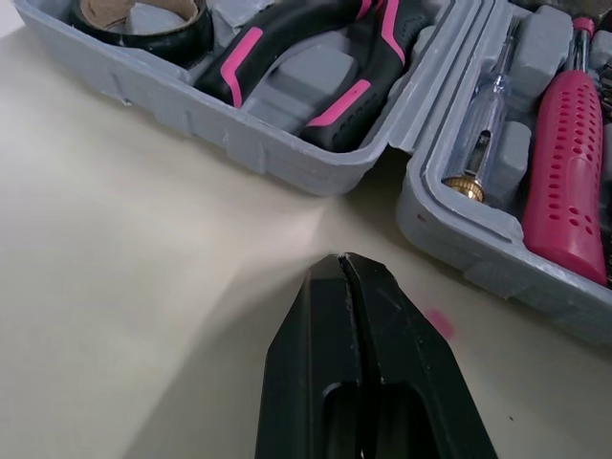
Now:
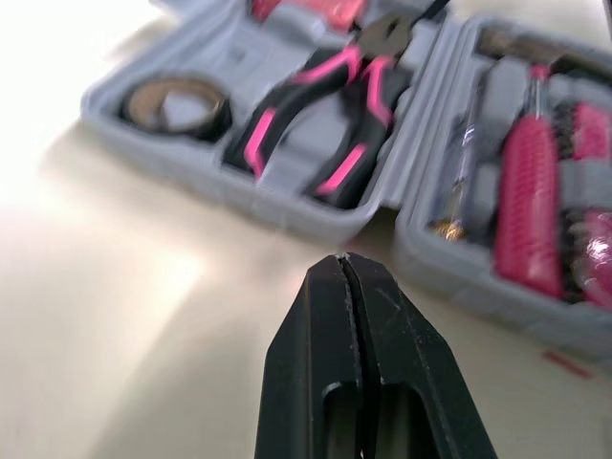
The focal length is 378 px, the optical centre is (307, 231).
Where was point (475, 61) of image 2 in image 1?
[513, 5]
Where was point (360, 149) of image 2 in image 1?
[368, 84]
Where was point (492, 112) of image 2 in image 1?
[529, 61]
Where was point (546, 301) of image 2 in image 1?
[587, 286]
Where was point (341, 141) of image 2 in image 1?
[346, 76]
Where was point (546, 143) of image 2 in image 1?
[592, 102]
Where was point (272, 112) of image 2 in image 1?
[259, 31]
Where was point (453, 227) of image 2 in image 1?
[475, 187]
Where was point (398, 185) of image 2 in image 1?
[411, 128]
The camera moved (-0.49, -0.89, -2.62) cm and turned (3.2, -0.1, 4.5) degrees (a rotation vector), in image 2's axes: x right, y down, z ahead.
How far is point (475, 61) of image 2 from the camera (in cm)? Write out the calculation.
In image 1: (513, 5)
Lens distortion: small
Corrected for the turn = (513, 5) rotated by (-3.2, 0.1, -4.5) degrees = (490, 18)
Parallax in y = 18 − 61 = -43 px
Pixels from centre = 18 − 231 = -213 px
Depth = (focal length × move down − pixels from centre × move ahead) / parallax = (378 × (-0.89) − (-213) × (-2.62)) / (-43) = (-336.42 − 558.06) / (-43) = -894.48 / (-43) = 20.8 cm
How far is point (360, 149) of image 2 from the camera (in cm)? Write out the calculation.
In image 1: (368, 84)
Lens distortion: small
Corrected for the turn = (368, 84) rotated by (-3.2, 0.1, -4.5) degrees = (357, 104)
Parallax in y = 104 − 149 = -45 px
Pixels from centre = 104 − 231 = -127 px
Depth = (focal length × move down − pixels from centre × move ahead) / parallax = (378 × (-0.89) − (-127) × (-2.62)) / (-45) = (-336.42 − 332.74) / (-45) = -669.16 / (-45) = 14.9 cm
